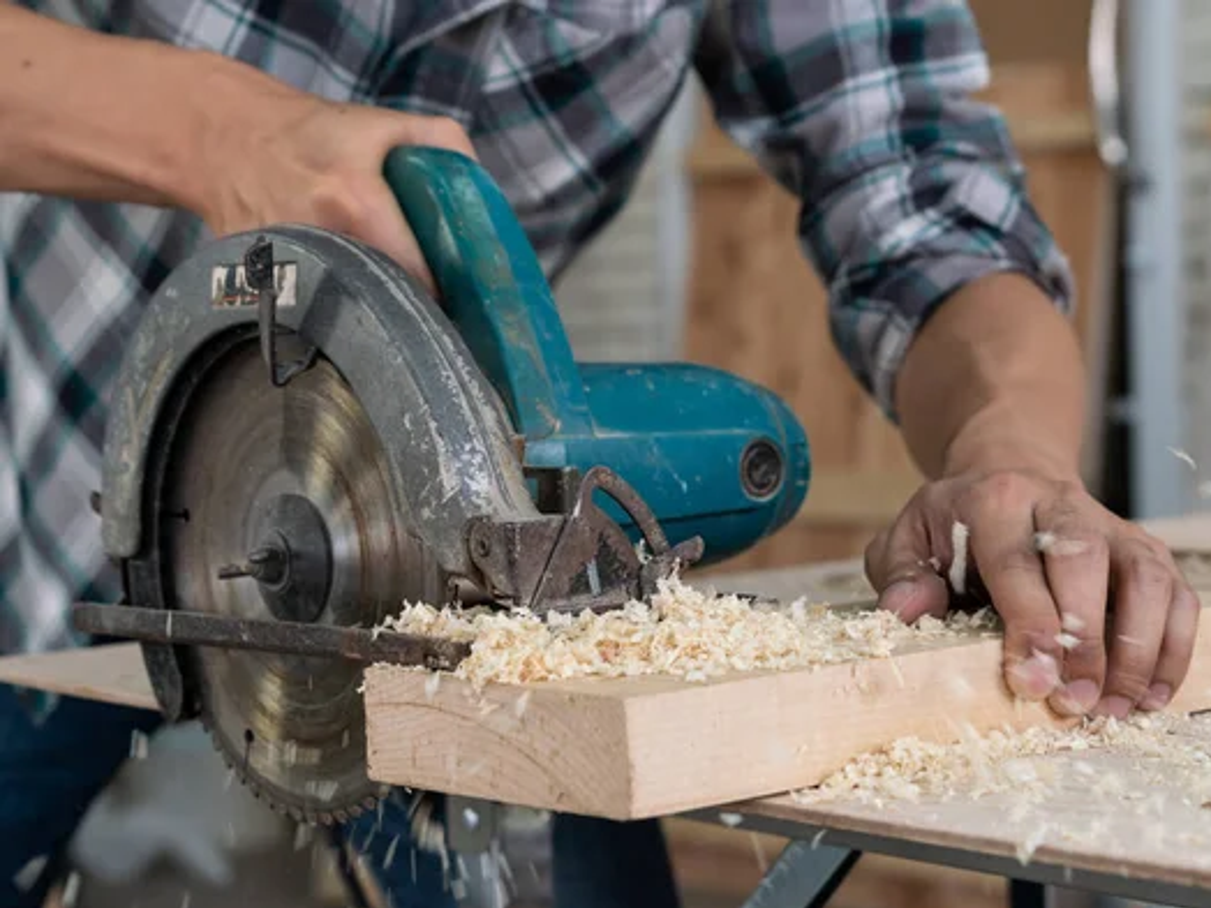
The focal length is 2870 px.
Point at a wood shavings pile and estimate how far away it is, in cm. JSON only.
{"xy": [671, 638], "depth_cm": 98.6}
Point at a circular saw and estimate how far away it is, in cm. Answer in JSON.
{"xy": [396, 474], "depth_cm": 103.4}
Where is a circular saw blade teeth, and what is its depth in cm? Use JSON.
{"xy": [359, 585], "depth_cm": 107.5}
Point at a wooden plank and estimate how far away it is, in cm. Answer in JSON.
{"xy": [740, 722], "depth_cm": 95.7}
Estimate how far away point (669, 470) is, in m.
1.130
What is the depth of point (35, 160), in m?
1.171
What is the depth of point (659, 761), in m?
0.935
